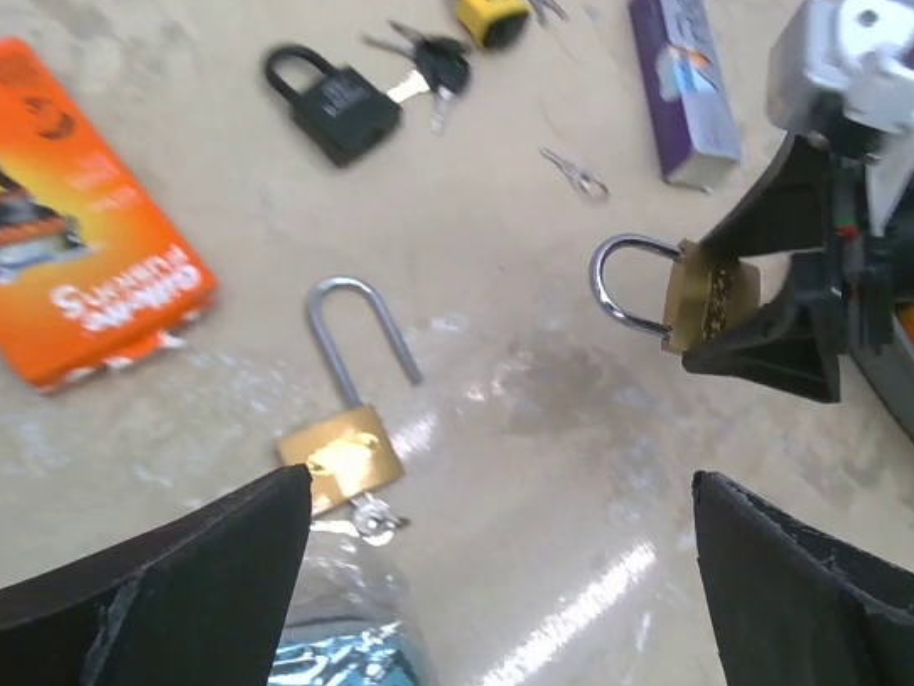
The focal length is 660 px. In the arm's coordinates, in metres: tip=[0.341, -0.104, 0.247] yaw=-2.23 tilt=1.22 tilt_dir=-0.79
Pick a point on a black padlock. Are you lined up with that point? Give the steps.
Black padlock: at (343, 113)
Going straight down, the gripper lands at: (371, 565)
Offset right in the picture ≈ -0.044 m
Offset up in the picture ≈ 0.267 m
Picture right, in the arm's axes = (cos(yaw), sin(yaw)) = (cos(-2.23), sin(-2.23)) = (-0.612, -0.790)
Picture up, in the arm's axes = (-sin(yaw), cos(yaw)) = (0.790, -0.612)
Move = offset right · picture right + offset up · picture up = -0.044 · (-0.612, -0.790) + 0.267 · (0.790, -0.612) = (0.238, -0.129) m
New position = tip + move = (0.341, -0.104) + (0.238, -0.129) = (0.579, -0.233) m
Distance to move = √(0.238² + (-0.129)²) = 0.271 m
Lined up (within 0.02 m)? 0.271 ≥ 0.02, so no
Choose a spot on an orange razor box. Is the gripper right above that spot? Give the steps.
Orange razor box: at (91, 277)
Going straight down, the gripper lands at: (371, 565)
Offset right in the picture ≈ -0.155 m
Offset up in the picture ≈ 0.134 m
Picture right, in the arm's axes = (cos(yaw), sin(yaw)) = (cos(-2.23), sin(-2.23)) = (-0.612, -0.790)
Picture up, in the arm's axes = (-sin(yaw), cos(yaw)) = (0.790, -0.612)
Move = offset right · picture right + offset up · picture up = -0.155 · (-0.612, -0.790) + 0.134 · (0.790, -0.612) = (0.201, 0.040) m
New position = tip + move = (0.341, -0.104) + (0.201, 0.040) = (0.542, -0.064) m
Distance to move = √(0.201² + 0.040²) = 0.205 m
Lined up (within 0.02 m)? 0.205 ≥ 0.02, so no
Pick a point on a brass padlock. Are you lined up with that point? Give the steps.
Brass padlock: at (346, 450)
Going straight down, the gripper lands at: (371, 565)
Offset right in the picture ≈ -0.020 m
Offset up in the picture ≈ 0.058 m
Picture right, in the arm's axes = (cos(yaw), sin(yaw)) = (cos(-2.23), sin(-2.23)) = (-0.612, -0.790)
Picture up, in the arm's axes = (-sin(yaw), cos(yaw)) = (0.790, -0.612)
Move = offset right · picture right + offset up · picture up = -0.020 · (-0.612, -0.790) + 0.058 · (0.790, -0.612) = (0.058, -0.020) m
New position = tip + move = (0.341, -0.104) + (0.058, -0.020) = (0.399, -0.124) m
Distance to move = √(0.058² + (-0.020)²) = 0.061 m
Lined up (within 0.02 m)? 0.061 ≥ 0.02, so no
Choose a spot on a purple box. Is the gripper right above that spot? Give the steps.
Purple box: at (695, 125)
Going straight down, the gripper lands at: (371, 565)
Offset right in the picture ≈ 0.210 m
Offset up in the picture ≈ 0.325 m
Picture right, in the arm's axes = (cos(yaw), sin(yaw)) = (cos(-2.23), sin(-2.23)) = (-0.612, -0.790)
Picture up, in the arm's axes = (-sin(yaw), cos(yaw)) = (0.790, -0.612)
Move = offset right · picture right + offset up · picture up = 0.210 · (-0.612, -0.790) + 0.325 · (0.790, -0.612) = (0.128, -0.365) m
New position = tip + move = (0.341, -0.104) + (0.128, -0.365) = (0.469, -0.469) m
Distance to move = √(0.128² + (-0.365)²) = 0.387 m
Lined up (within 0.02 m)? 0.387 ≥ 0.02, so no
